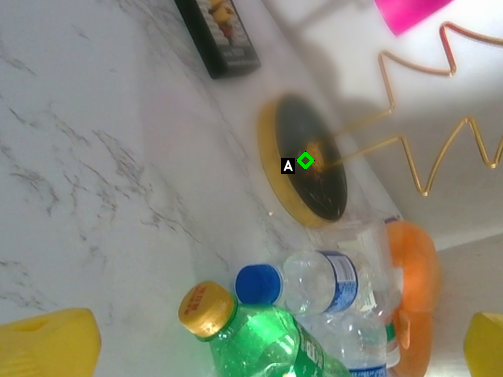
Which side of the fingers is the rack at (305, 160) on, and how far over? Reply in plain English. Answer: I'd say 2.3 centimetres to the right.
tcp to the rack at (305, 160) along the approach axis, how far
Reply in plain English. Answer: The rack at (305, 160) is 29.9 centimetres ahead.
